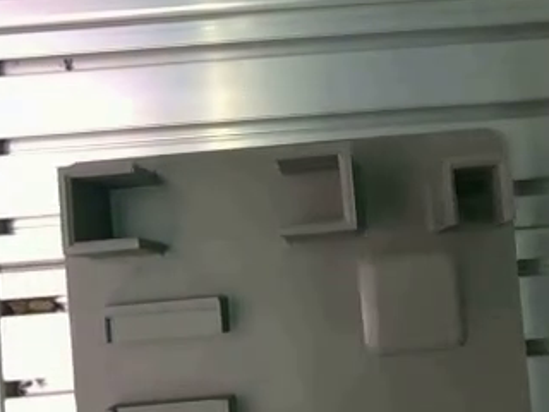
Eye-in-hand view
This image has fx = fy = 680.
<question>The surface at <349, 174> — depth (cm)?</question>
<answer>29.1</answer>
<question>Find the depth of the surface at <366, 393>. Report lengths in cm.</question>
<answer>31.9</answer>
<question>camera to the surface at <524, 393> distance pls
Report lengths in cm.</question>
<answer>31.4</answer>
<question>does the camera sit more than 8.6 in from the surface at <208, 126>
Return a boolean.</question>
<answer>True</answer>
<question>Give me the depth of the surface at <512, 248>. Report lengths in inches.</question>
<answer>12.6</answer>
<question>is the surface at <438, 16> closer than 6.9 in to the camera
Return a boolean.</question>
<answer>False</answer>
